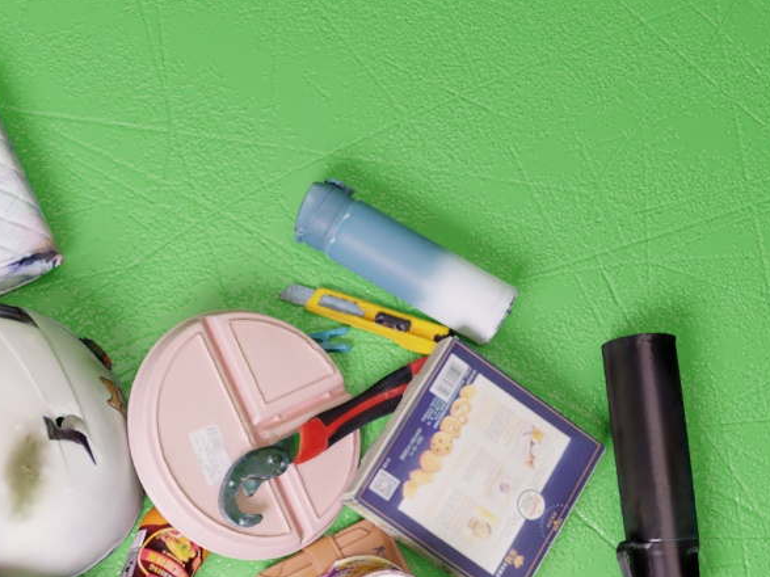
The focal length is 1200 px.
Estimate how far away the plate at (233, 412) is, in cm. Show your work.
Edges: (245, 311), (245, 561)
Physical span across the view ≈ 22.2 cm
Span in pixels = 561 − 311 = 250 px
Depth = focal length × physical span / span in pixels = 1200 × 22.2 / 250 = 106.6 cm
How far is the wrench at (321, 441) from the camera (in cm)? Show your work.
Edges: (226, 519), (421, 358)
Physical span across the view ≈ 22.7 cm
Span in pixels = √((421 − 226)² + (519 − 358)²) = 253 px
Depth = focal length × physical span / span in pixels = 1200 × 22.7 / 253 = 107.7 cm
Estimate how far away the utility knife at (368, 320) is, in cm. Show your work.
Edges: (283, 290), (438, 341)
Physical span across the view ≈ 15.5 cm
Span in pixels = √((438 − 283)² + (341 − 290)²) = 163 px
Depth = focal length × physical span / span in pixels = 1200 × 15.5 / 163 = 114.1 cm
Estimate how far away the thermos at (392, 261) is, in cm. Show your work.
Edges: (302, 202), (505, 319)
Physical span across the view ≈ 22.1 cm
Span in pixels = √((505 − 302)² + (319 − 202)²) = 234 px
Depth = focal length × physical span / span in pixels = 1200 × 22.1 / 234 = 113.3 cm
